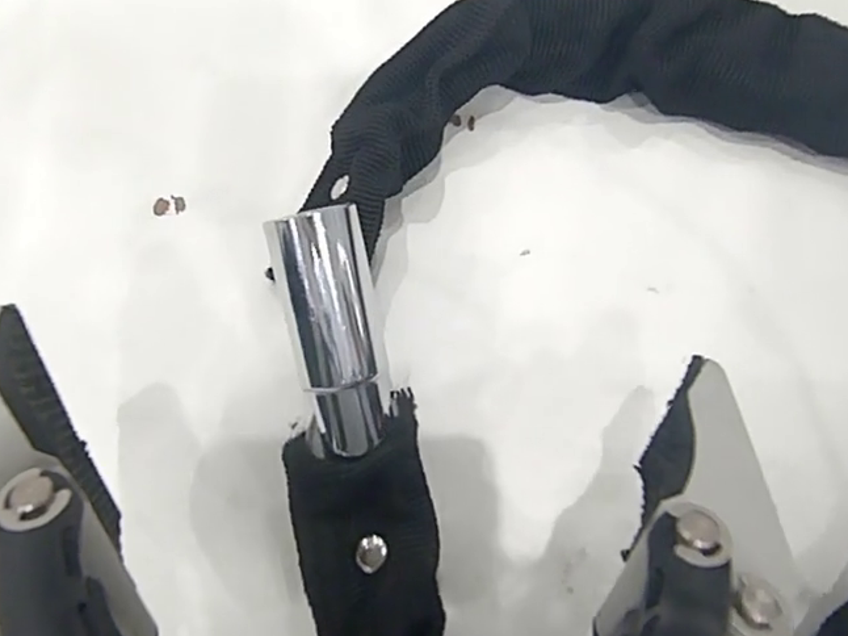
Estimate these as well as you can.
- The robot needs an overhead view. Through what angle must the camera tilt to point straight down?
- 17 degrees
